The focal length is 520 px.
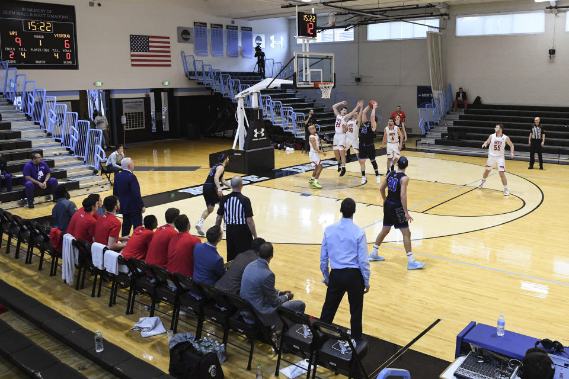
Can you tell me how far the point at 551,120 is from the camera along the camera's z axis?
19.3 m

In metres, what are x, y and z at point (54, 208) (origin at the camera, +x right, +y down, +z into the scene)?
(-3.56, 0.29, 8.01)

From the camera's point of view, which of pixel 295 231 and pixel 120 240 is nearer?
pixel 120 240

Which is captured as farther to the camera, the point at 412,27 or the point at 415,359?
the point at 412,27

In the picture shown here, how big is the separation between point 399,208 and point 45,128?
1230cm

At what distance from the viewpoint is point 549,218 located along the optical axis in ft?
34.7

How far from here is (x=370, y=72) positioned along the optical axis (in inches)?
985

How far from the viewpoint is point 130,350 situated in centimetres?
547

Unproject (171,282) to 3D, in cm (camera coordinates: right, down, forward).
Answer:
(-135, 111, 616)

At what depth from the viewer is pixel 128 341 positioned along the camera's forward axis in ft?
18.6

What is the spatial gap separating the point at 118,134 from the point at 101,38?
168 inches

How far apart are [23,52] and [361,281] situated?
53.0 ft

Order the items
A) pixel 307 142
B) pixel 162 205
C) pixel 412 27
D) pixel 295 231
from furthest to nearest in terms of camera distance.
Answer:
pixel 412 27 > pixel 307 142 > pixel 162 205 > pixel 295 231

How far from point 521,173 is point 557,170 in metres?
1.50

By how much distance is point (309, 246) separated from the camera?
901cm

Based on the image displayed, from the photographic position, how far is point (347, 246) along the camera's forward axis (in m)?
5.19

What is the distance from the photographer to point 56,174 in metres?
13.3

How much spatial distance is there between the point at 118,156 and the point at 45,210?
2311mm

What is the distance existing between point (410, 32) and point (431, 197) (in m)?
13.5

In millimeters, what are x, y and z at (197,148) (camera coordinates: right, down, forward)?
(-3538, -1643, 20891)

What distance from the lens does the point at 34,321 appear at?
6.05 metres

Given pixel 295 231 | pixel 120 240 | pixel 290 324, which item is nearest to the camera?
pixel 290 324

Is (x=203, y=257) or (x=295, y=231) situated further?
(x=295, y=231)
